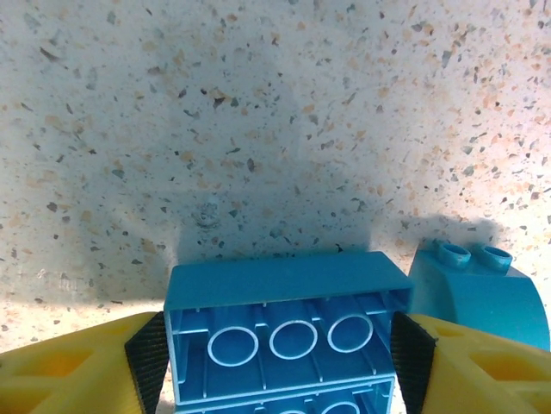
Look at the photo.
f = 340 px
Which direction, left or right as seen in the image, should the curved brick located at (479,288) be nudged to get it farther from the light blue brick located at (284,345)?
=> right
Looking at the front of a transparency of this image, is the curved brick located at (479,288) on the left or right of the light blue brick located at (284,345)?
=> right
